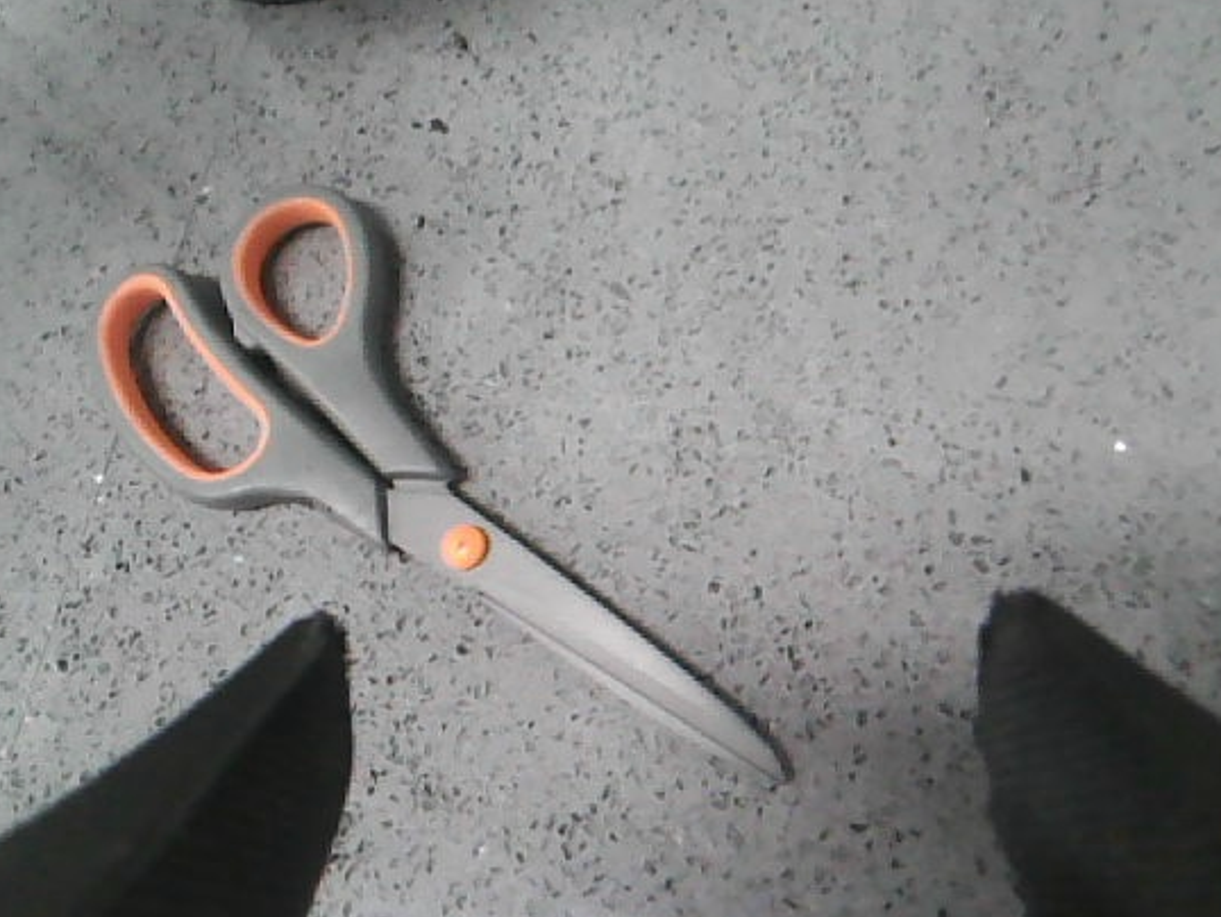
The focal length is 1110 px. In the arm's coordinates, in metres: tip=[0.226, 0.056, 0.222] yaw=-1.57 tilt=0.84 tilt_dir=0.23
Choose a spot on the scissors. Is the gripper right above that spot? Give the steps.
Scissors: pixel (343, 443)
Going straight down, the gripper lands at: (821, 792)
Error right in the image ≈ -0.102 m
Error up in the image ≈ 0.080 m
Image right, in the arm's axes = (cos(yaw), sin(yaw)) = (cos(-1.57), sin(-1.57)) = (0.001, -1.000)
Image up, in the arm's axes = (-sin(yaw), cos(yaw)) = (1.000, 0.001)
Move = error right × image right + error up × image up = -0.102 × (0.001, -1.000) + 0.080 × (1.000, 0.001) = (0.080, 0.102) m
Target = tip + move = (0.226, 0.056) + (0.080, 0.102) = (0.306, 0.158) m
Length of the move = √(0.080² + 0.102²) = 0.130 m
Lined up (within 0.02 m)? 0.130 ≥ 0.02, so no
